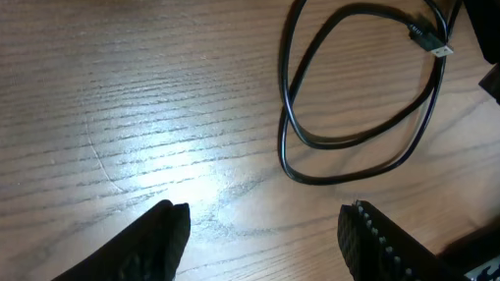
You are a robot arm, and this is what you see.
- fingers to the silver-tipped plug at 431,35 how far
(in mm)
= 204
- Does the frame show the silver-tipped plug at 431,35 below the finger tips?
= no
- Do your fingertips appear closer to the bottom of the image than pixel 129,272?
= no
